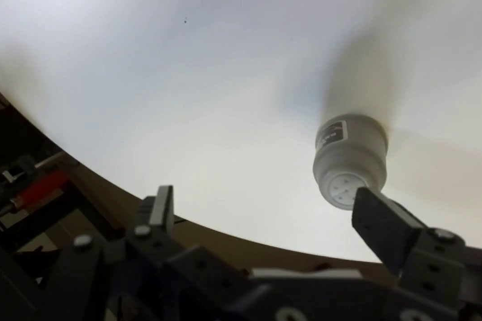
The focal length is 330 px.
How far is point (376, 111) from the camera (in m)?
0.23
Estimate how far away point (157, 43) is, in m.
0.27
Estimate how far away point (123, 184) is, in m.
0.36
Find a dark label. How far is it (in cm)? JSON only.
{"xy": [335, 133], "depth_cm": 20.9}
